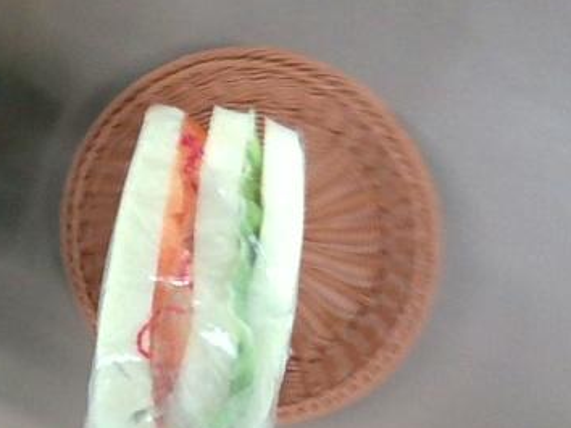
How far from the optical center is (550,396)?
20.67 inches

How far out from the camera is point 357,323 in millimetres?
517

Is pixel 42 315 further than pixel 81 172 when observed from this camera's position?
Yes

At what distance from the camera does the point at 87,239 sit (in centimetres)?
51.0

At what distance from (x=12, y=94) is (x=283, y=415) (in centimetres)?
35.7

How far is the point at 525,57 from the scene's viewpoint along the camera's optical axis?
48.5 centimetres

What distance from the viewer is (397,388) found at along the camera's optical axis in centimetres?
54.1

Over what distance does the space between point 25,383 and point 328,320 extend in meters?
0.307

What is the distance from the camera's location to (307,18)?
50.1 centimetres

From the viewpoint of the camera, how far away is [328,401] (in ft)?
1.629

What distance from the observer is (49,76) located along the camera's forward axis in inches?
21.07

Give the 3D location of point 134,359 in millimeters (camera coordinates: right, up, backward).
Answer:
(-31, -30, -125)

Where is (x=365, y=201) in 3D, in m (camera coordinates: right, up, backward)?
(0.063, 0.009, -0.505)

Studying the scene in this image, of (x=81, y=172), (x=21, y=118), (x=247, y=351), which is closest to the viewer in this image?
(x=247, y=351)

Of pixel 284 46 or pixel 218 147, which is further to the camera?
pixel 284 46

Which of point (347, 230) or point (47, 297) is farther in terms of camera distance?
point (47, 297)

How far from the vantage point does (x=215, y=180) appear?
0.149 metres

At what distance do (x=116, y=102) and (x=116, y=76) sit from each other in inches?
2.56

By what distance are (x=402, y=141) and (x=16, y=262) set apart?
14.31 inches

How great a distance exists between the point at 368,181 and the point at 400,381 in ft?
0.591

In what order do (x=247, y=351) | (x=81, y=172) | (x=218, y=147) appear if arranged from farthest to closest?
(x=81, y=172), (x=218, y=147), (x=247, y=351)

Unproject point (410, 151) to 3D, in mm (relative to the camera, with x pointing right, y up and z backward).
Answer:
(88, 43, -450)

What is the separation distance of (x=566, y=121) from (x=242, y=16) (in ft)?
0.861
